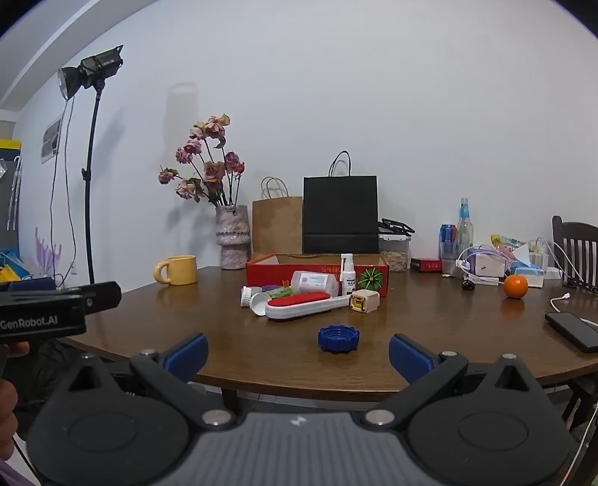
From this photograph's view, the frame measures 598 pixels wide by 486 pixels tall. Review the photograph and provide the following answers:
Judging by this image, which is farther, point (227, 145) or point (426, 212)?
point (227, 145)

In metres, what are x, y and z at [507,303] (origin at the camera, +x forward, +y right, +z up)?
(0.485, 0.458, -0.072)

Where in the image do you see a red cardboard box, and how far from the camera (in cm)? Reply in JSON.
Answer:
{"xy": [268, 275], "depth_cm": 62.9}

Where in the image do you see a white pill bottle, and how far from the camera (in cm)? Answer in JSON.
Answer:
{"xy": [314, 280], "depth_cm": 54.2}

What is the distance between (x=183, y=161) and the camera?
36.93 inches

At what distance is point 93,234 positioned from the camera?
1.315m

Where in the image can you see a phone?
(574, 331)

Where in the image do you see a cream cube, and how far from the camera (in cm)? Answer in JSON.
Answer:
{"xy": [364, 300], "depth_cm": 48.8}

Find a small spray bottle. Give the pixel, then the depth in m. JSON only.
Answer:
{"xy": [348, 275], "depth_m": 0.566}

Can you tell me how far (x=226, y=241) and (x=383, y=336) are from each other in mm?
749

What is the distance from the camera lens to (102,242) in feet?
4.272

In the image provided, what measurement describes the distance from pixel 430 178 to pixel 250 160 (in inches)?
27.84

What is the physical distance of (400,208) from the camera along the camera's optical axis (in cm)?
96.3

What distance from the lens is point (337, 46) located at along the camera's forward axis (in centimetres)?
89.1

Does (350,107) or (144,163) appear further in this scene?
(144,163)

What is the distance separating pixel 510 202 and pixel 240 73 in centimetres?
126.9

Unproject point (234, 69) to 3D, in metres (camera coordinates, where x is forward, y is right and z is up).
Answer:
(0.999, -0.295, 0.911)

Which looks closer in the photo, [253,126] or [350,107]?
[350,107]

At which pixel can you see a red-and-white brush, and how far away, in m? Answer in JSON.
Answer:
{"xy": [299, 304], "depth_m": 0.467}

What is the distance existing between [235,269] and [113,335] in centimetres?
65.3

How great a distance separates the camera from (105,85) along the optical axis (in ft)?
3.814

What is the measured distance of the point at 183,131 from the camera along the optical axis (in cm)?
109.8

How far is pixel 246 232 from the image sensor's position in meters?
1.026
